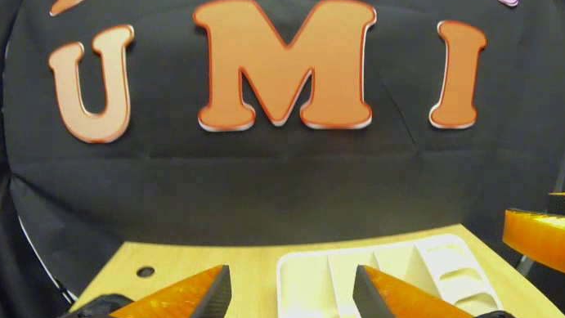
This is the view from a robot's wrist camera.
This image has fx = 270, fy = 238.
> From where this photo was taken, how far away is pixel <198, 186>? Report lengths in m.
Its depth is about 0.616 meters.
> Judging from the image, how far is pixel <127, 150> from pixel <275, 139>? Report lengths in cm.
Just about 37.7 centimeters.
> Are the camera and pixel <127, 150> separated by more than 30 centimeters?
yes
